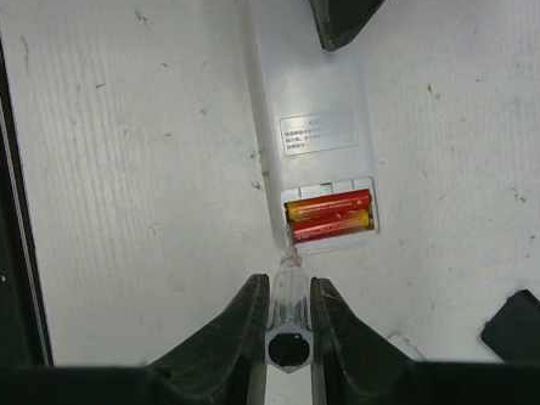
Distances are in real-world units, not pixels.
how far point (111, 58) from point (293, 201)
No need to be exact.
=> About 0.11 meters
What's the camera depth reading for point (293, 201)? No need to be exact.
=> About 0.25 meters
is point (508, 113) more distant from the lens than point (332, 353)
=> Yes
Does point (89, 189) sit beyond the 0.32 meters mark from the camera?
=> No
